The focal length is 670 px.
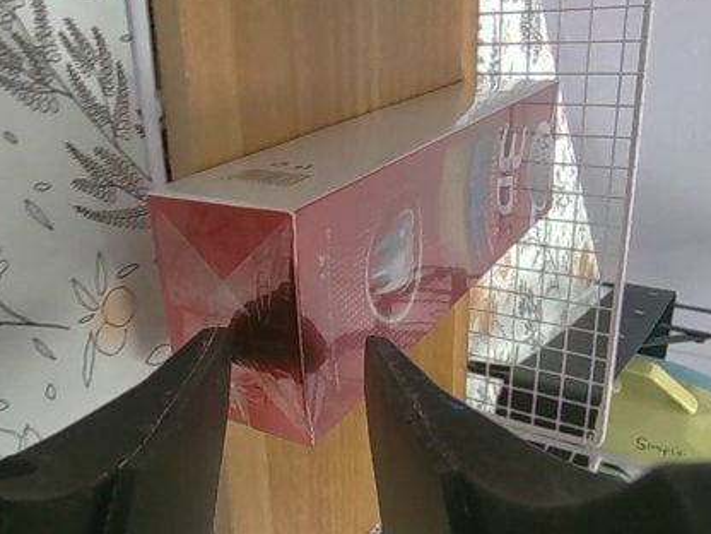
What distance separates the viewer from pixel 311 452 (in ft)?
0.755

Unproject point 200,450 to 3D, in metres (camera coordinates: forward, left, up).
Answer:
(0.110, 0.026, -0.031)

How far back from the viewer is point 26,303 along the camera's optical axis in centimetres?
14.1

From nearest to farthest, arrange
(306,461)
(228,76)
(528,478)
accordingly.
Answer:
1. (528,478)
2. (228,76)
3. (306,461)

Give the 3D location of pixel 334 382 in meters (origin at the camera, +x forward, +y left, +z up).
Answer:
(0.152, 0.005, -0.026)

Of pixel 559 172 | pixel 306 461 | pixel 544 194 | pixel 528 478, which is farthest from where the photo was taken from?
pixel 559 172

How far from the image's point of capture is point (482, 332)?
1.350 feet

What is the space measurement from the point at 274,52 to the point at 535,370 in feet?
0.805

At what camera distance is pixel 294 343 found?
0.456 ft

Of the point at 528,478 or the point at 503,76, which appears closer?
the point at 528,478

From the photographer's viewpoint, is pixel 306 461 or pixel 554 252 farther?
pixel 554 252

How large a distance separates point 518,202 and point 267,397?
0.148m

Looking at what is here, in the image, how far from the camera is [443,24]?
0.272 m

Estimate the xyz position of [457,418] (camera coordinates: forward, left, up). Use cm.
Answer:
(9.6, -1.4, -2.1)

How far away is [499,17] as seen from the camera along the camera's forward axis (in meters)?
0.363

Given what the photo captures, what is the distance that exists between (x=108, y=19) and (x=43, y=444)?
0.104 metres

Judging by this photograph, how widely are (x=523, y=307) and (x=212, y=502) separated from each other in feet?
1.267

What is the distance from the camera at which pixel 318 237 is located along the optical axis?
0.451 feet

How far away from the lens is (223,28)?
0.533 ft

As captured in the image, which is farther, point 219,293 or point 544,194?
point 544,194

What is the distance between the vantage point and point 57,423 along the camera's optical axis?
153 mm

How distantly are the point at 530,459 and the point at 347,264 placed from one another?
0.250 ft

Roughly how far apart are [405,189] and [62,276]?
8.5 centimetres
